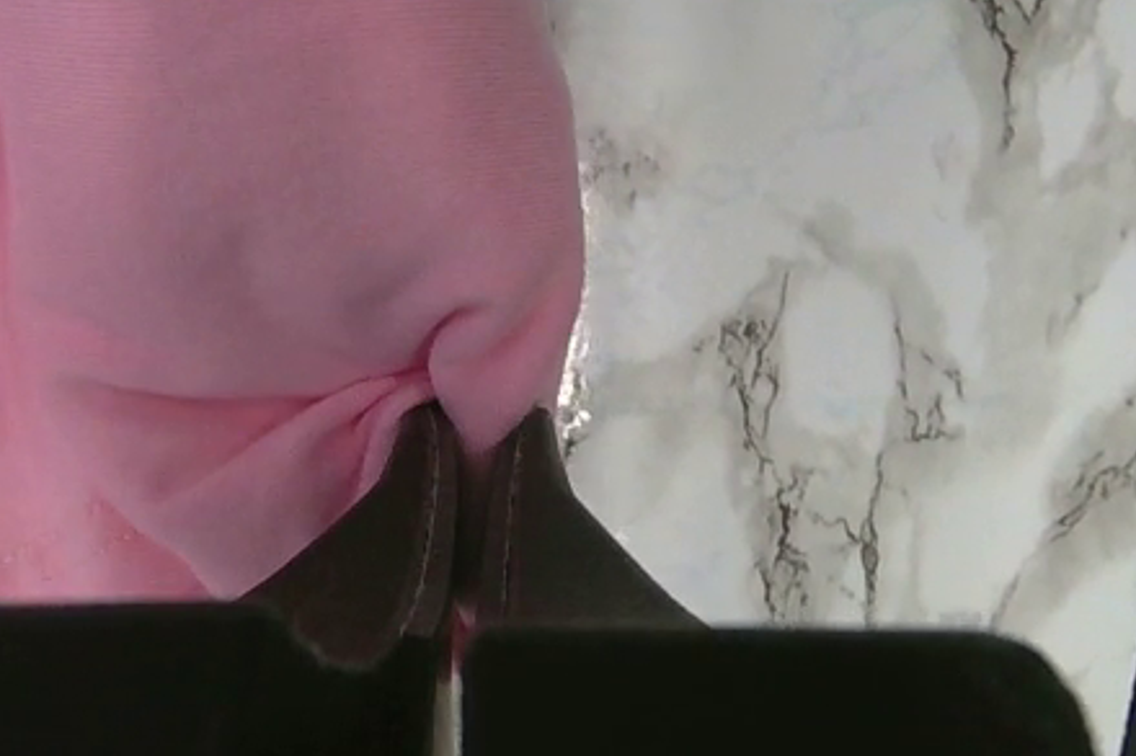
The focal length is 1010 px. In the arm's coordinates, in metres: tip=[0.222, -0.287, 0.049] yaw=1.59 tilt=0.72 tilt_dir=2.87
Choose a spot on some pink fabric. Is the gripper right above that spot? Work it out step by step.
Pink fabric: at (140, 163)
Spot straight below the gripper: (453, 376)
Gap right in the image: about -0.044 m
Gap up in the image: about 0.041 m
Image right, in the arm's axes = (cos(yaw), sin(yaw)) = (cos(1.59), sin(1.59)) = (-0.019, 1.000)
Image up, in the arm's axes = (-sin(yaw), cos(yaw)) = (-1.000, -0.019)
Move = gap right * image right + gap up * image up = -0.044 * (-0.019, 1.000) + 0.041 * (-1.000, -0.019) = (-0.040, -0.045) m
Target = tip + move = (0.222, -0.287) + (-0.040, -0.045) = (0.182, -0.332) m
Distance to move = sqrt((-0.040)^2 + (-0.045)^2) = 0.060 m
Lined up (within 0.02 m)? 0.060 >= 0.02, so no
